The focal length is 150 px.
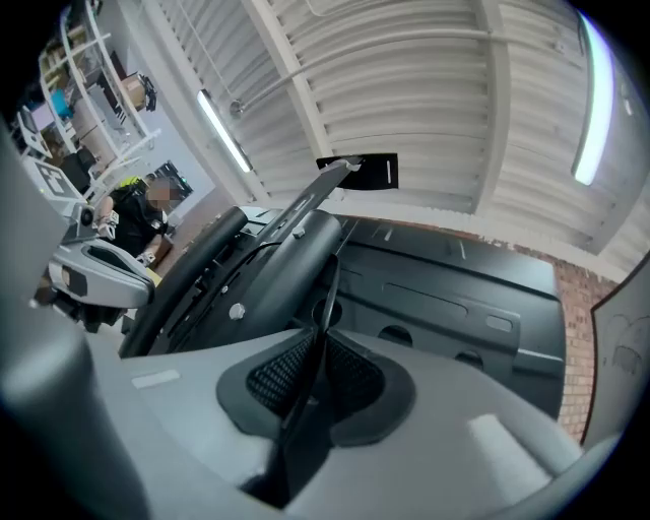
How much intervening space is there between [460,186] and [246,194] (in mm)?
3099

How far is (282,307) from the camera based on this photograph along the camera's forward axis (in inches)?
5.17

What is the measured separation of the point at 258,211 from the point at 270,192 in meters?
2.22

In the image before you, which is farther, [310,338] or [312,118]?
[312,118]

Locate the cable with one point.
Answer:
(331, 289)

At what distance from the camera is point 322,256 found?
155 mm

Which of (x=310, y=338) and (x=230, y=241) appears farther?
(x=230, y=241)

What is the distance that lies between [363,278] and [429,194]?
1557 mm

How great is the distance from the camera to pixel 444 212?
1184 mm

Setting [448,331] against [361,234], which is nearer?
[448,331]

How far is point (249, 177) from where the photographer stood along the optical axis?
7.163 feet

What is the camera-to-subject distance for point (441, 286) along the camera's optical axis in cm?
20.8

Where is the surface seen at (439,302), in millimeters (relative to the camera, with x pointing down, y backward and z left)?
(70, -195, -174)

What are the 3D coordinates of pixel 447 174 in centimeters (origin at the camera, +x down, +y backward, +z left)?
(-73.3, -105.2, -109.6)

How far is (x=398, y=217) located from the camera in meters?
1.31

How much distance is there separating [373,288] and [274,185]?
2.54m

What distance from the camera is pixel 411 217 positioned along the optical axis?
1262 millimetres

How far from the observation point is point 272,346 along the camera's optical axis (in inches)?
2.89
